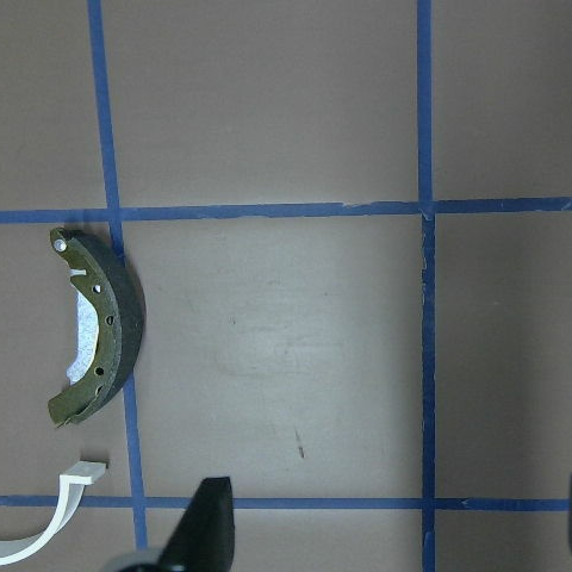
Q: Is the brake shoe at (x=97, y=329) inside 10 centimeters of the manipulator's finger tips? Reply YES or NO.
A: NO
